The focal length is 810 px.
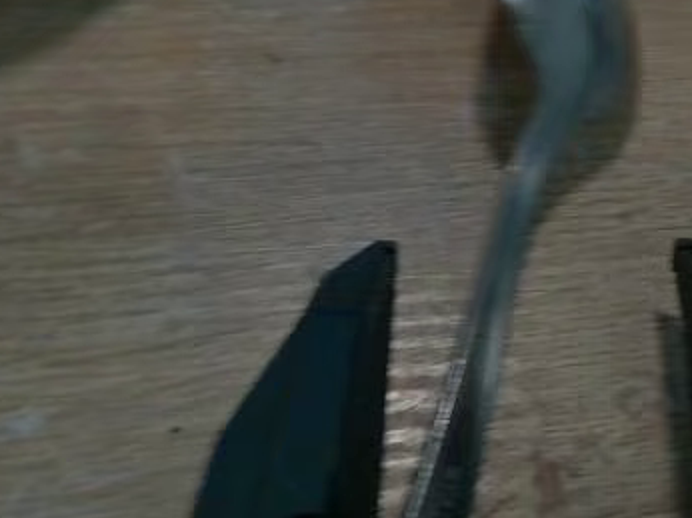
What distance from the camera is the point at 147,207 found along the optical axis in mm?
119

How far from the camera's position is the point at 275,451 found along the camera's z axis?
7.3 cm

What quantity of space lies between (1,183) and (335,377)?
0.222 feet

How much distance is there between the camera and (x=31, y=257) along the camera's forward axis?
0.378ft

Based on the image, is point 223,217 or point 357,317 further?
point 223,217

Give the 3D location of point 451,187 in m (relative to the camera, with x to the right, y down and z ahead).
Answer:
(0.016, -0.011, 0.122)

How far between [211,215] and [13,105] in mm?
37

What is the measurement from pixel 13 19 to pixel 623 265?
0.10 m

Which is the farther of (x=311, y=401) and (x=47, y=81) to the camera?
(x=47, y=81)

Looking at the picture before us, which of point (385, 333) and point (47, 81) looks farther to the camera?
point (47, 81)

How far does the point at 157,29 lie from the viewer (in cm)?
13.7

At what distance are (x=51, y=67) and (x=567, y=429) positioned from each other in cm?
9.5

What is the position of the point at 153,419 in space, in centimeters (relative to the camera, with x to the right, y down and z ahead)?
(-2.3, 1.9, 10.5)

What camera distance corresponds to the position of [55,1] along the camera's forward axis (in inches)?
5.46

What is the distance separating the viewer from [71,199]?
0.393 feet

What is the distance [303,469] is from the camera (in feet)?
0.23

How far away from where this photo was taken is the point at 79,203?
0.392 feet

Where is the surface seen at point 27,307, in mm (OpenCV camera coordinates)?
(-41, 6, 112)

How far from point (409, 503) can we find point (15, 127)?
0.08 m

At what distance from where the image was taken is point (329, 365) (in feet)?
0.26
